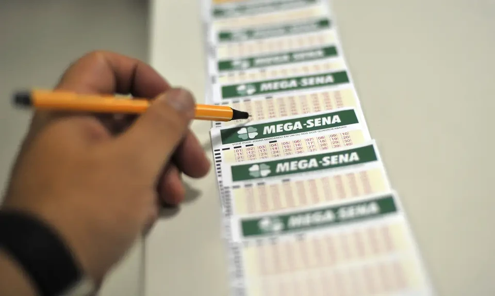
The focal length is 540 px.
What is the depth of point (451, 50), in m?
0.32
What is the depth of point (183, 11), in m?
0.36
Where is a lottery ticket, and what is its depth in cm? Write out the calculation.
Position in the image: (303, 191)
Endpoints: (221, 203), (387, 178)
Size in the image = √((387 - 221)² + (203 - 178)²) = 168 px
True size ≈ 8.1 cm
Depth = focal length × true size / size in the image = 540 × 8.1 / 168 = 26.0 cm
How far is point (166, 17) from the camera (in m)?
0.36
